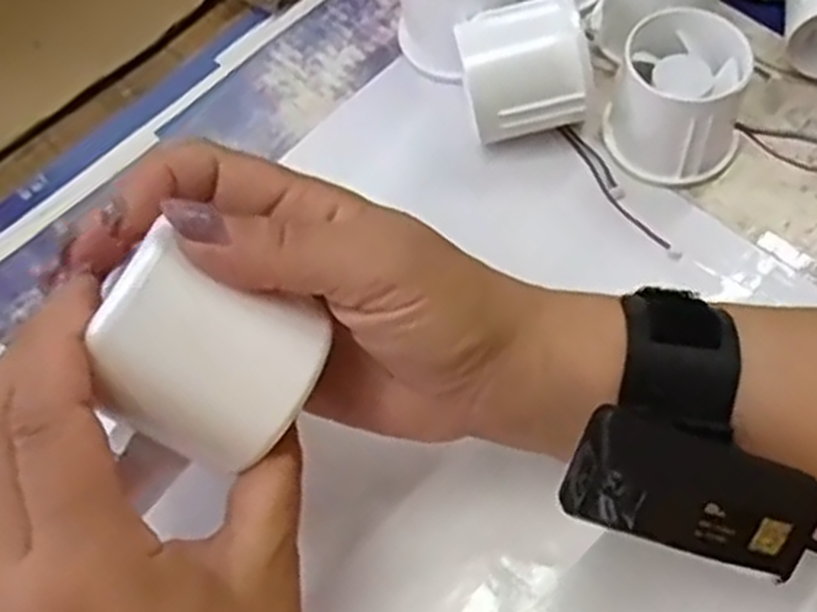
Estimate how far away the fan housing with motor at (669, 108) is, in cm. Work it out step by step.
Edge pixels: (678, 8), (678, 187)
Actual size ≈ 7.6 cm
Size in the image = 187 - 8 = 179 px
Focal length ≈ 930 px
Distance from the camera = focal length · actual size / size in the image = 930 · 7.6 / 179 = 39.5 cm
